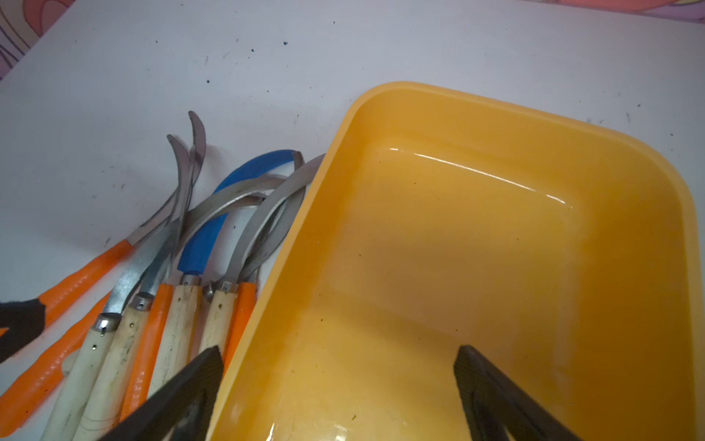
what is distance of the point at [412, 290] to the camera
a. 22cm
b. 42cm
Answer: a.
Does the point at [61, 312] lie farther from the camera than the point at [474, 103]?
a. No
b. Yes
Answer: b.
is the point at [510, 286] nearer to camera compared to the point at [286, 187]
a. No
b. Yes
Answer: b.
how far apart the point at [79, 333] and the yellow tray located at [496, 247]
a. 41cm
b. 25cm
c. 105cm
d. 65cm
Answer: a.
